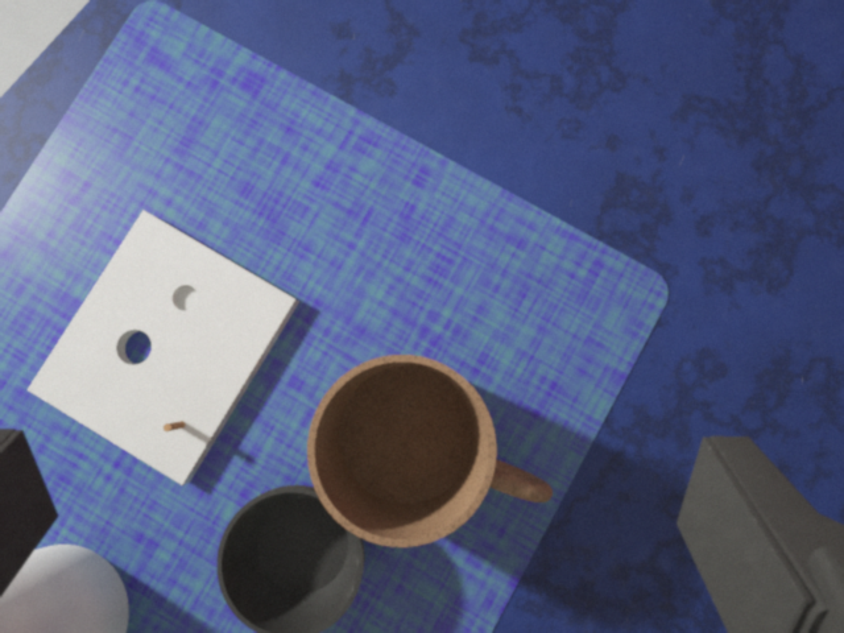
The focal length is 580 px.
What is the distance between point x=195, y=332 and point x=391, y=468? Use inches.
about 5.9 inches
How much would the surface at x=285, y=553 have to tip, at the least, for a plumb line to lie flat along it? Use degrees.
about 90 degrees
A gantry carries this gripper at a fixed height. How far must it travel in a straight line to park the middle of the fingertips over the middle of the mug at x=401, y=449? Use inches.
about 0.7 inches
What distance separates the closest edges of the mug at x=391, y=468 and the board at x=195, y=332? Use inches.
about 2.3 inches
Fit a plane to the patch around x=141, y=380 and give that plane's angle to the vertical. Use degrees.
about 90 degrees
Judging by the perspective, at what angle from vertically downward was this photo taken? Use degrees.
about 6 degrees
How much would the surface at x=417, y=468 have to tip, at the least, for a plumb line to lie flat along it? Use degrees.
about 90 degrees
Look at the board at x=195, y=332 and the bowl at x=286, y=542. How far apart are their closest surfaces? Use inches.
about 1.8 inches
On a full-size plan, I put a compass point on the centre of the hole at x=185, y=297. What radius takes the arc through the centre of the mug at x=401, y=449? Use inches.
about 6.5 inches
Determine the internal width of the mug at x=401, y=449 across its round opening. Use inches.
about 3.4 inches
